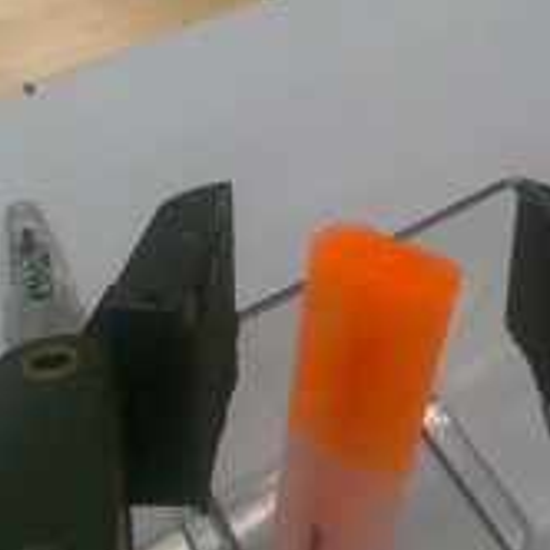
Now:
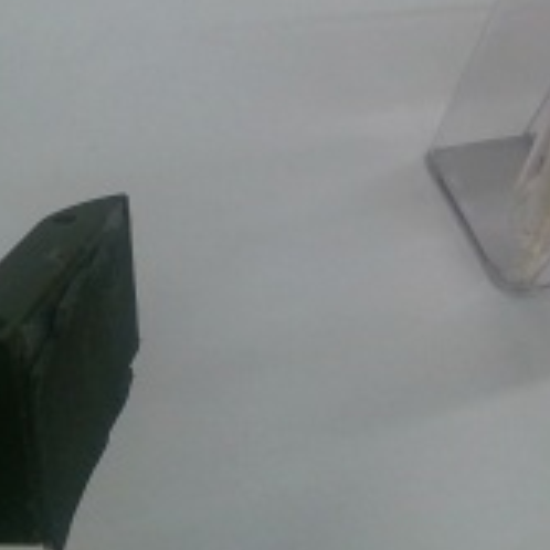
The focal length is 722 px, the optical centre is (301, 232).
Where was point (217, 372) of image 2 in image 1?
out of view
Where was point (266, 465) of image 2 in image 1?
out of view
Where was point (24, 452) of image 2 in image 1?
on the gripper
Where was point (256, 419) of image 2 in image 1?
out of view
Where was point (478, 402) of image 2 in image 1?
out of view
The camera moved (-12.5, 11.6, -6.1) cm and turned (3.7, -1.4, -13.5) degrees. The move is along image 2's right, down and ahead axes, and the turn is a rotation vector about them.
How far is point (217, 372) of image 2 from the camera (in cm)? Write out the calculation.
Match in image 1: out of view, so can't triangulate
Depth by eye ≈ 18.1 cm
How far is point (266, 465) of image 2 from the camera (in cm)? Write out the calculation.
Match in image 1: out of view, so can't triangulate
Depth by eye ≈ 16.9 cm
